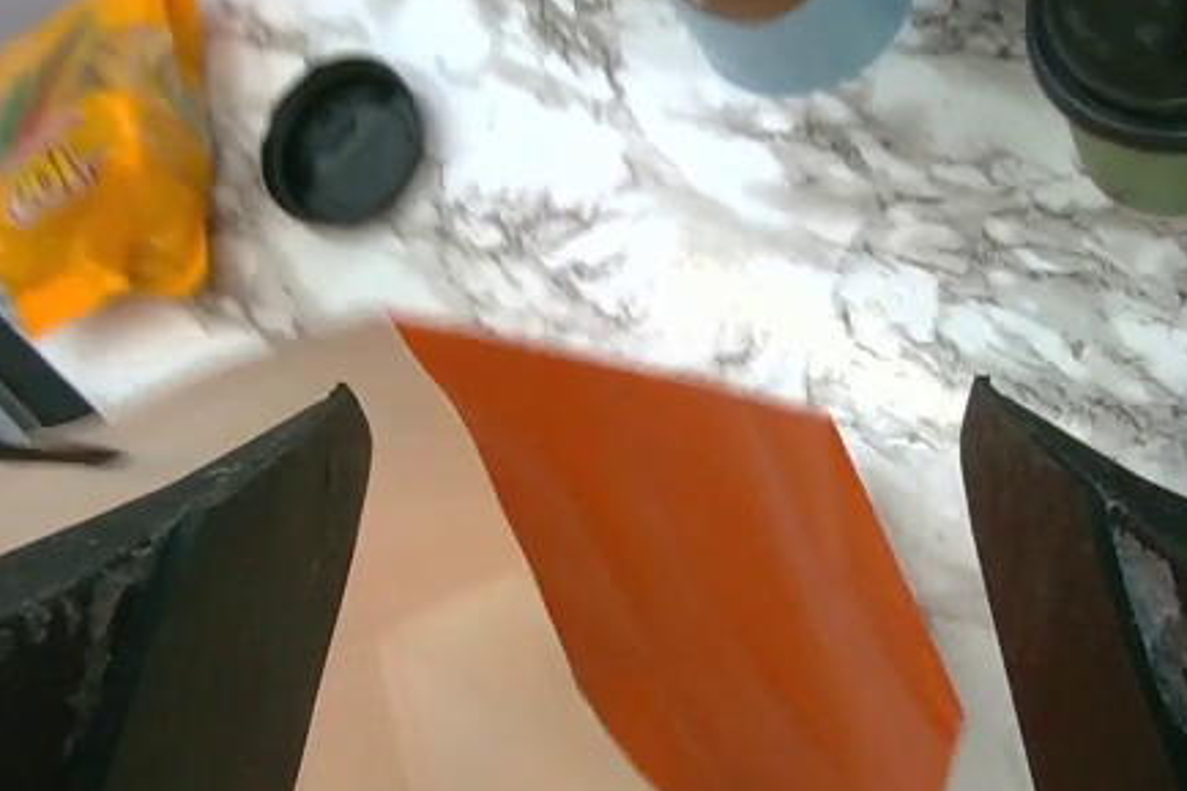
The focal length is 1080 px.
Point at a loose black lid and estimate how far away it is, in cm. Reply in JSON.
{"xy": [343, 138], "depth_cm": 56.3}
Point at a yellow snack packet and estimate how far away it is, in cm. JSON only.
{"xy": [80, 151], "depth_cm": 52.9}
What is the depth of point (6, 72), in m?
0.589
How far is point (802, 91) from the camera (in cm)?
48.0
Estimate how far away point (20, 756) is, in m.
0.074
